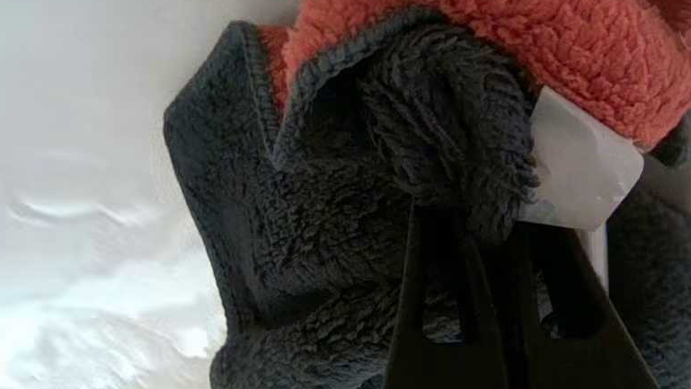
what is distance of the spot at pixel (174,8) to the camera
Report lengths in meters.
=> 0.202 meters.
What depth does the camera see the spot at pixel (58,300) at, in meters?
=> 0.240 meters.
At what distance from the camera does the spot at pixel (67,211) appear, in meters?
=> 0.230 meters.
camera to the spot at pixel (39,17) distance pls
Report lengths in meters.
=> 0.207 meters.
